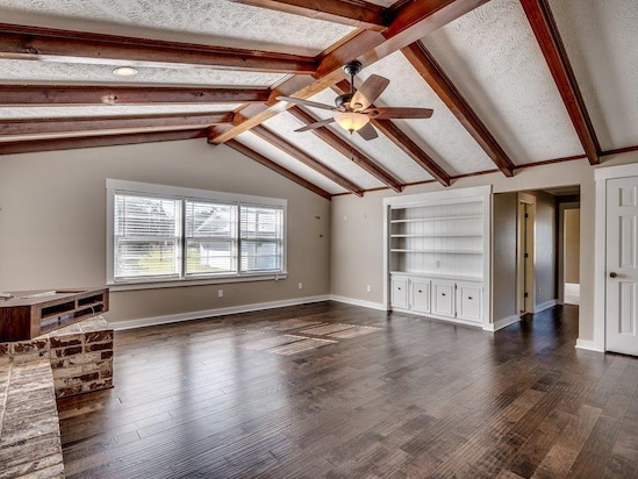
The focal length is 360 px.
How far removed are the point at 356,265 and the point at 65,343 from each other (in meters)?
5.36

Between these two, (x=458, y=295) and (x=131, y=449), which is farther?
(x=458, y=295)

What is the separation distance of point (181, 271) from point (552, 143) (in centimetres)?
570

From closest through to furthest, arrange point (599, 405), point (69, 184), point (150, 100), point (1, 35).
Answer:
point (1, 35)
point (599, 405)
point (150, 100)
point (69, 184)

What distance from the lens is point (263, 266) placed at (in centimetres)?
717

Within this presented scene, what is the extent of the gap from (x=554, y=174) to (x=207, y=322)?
5.58 metres

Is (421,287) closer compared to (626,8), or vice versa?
(626,8)

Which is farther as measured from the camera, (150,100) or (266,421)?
(150,100)

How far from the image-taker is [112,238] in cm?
541

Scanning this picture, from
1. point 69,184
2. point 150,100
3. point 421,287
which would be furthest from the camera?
point 421,287

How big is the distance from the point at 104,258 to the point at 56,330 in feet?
7.34

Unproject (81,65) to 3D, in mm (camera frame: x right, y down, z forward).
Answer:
(-1881, -1383, 2945)

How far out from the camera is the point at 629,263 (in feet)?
13.5

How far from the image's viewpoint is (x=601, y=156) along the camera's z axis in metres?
4.32

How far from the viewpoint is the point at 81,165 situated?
17.0 feet

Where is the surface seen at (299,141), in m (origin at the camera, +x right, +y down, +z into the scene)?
(-0.32, -1.64, 6.02)

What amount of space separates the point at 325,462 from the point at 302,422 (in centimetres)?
51

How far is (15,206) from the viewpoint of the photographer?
473 cm

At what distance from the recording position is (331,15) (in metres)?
2.50

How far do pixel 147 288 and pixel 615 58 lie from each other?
20.7 feet

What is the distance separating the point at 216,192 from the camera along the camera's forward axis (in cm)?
643

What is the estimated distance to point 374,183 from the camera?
6.93 meters

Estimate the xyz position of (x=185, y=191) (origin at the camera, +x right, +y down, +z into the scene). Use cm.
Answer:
(-220, -80, 606)
